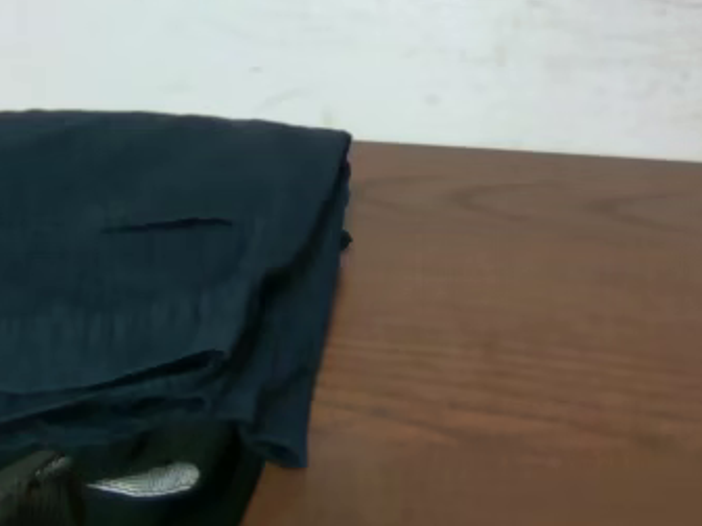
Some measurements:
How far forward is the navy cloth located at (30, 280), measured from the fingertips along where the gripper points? Around 0.200 m forward.
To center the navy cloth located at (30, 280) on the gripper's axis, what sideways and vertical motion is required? It's 0.171 m left and 0.080 m down.
